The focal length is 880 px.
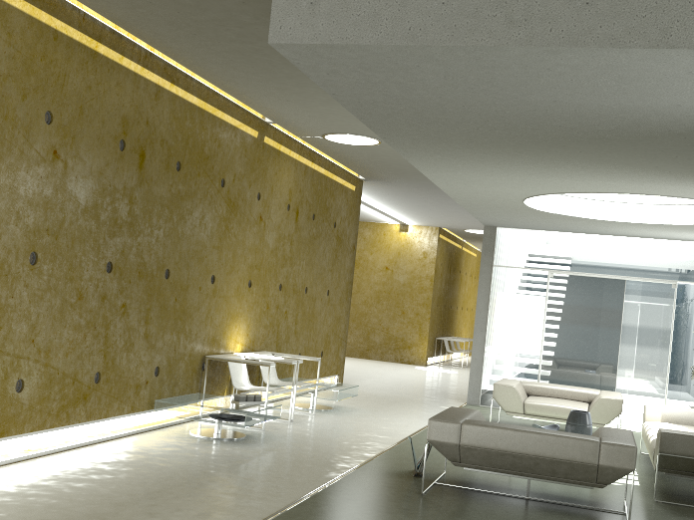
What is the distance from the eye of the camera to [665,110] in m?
5.31

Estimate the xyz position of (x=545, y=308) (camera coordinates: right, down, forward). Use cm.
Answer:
(292, 71, 1299)

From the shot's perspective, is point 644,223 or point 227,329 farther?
point 644,223

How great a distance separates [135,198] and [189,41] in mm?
1397

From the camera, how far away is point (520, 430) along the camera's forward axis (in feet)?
20.8

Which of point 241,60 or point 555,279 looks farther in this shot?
point 555,279

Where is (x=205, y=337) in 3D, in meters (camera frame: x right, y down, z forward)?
(-1.45, 0.79, 9.03)

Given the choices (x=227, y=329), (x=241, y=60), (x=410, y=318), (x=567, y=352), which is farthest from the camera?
(x=410, y=318)

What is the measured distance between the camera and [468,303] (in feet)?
86.5

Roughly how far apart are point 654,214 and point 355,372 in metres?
7.62

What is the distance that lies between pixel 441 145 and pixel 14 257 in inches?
133

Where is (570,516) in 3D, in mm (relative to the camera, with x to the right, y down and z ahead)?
(1602, 1838, 6299)

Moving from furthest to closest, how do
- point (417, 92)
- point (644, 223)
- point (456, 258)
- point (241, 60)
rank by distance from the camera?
point (456, 258) > point (644, 223) > point (241, 60) > point (417, 92)

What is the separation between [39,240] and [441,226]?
15.2m

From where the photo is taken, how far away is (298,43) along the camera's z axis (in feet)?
15.3

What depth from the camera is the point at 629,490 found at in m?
7.54

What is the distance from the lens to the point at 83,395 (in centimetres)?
694

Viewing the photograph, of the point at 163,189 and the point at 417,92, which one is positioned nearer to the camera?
the point at 417,92

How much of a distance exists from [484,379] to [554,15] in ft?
31.0

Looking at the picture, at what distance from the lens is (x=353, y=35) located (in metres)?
4.59

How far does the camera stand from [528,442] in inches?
248

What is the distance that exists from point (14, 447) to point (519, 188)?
216 inches

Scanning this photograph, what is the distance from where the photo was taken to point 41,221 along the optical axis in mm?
6259
